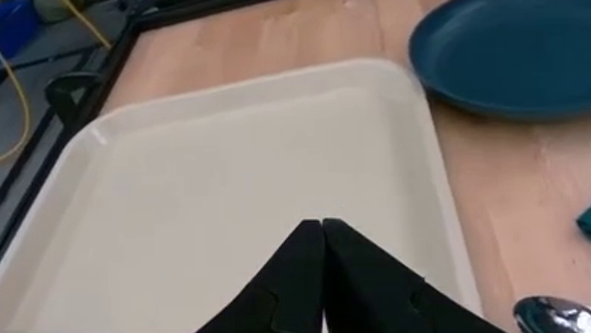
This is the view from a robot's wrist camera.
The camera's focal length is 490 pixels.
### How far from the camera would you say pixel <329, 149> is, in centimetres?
42.1 centimetres

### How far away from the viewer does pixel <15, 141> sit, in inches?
95.8 inches

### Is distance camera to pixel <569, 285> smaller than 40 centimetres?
yes

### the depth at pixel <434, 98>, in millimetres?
439 millimetres

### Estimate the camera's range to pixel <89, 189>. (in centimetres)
46.5 centimetres

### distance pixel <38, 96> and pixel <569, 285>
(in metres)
3.008 metres

